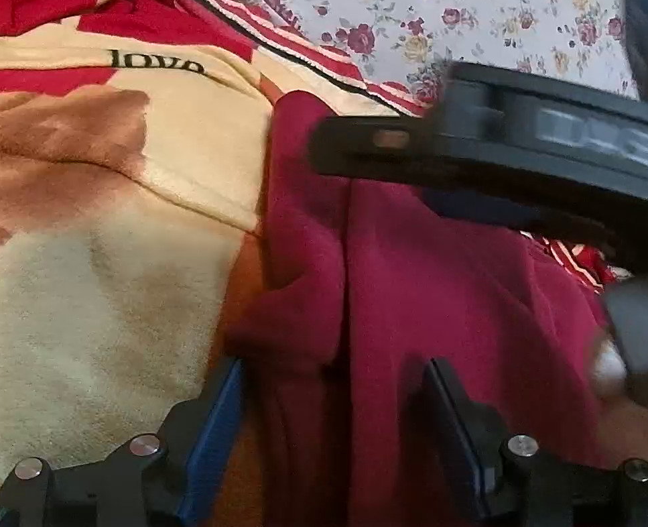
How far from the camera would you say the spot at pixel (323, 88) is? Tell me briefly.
Estimated at 0.287 m.

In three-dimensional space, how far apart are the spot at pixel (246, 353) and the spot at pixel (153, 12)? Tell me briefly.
About 0.249 m, straight-line.

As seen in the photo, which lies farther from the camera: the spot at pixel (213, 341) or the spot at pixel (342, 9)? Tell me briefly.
The spot at pixel (342, 9) sits farther back.

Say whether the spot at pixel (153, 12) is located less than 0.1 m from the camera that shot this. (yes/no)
No.

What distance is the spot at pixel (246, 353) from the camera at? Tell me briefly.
About 0.121 m from the camera.

